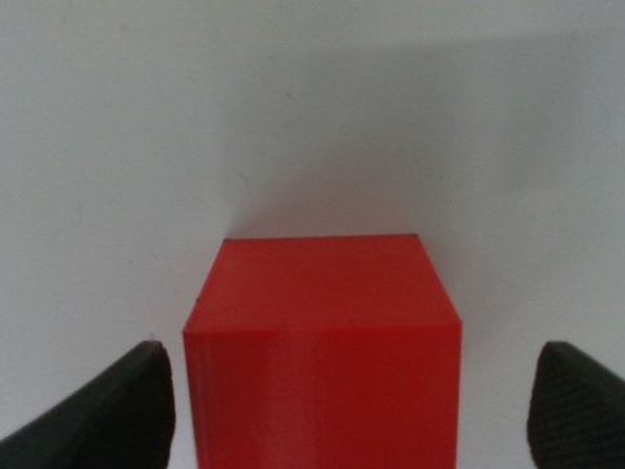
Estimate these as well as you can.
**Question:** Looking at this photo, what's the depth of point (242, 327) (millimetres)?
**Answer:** 103

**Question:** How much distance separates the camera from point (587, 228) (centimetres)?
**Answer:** 14.9

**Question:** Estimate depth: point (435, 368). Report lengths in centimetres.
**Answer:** 10.7

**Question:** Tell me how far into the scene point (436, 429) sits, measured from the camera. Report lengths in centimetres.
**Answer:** 11.0

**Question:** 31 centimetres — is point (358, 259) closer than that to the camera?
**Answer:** yes

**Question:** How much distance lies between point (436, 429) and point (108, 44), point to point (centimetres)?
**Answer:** 10.9

